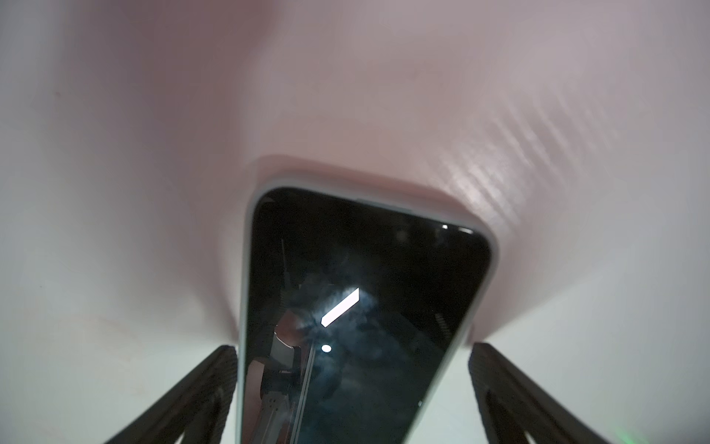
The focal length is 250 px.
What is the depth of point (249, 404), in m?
0.104
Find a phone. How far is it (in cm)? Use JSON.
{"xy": [368, 267], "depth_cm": 8.2}
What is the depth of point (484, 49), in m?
0.061
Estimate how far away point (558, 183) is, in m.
0.074
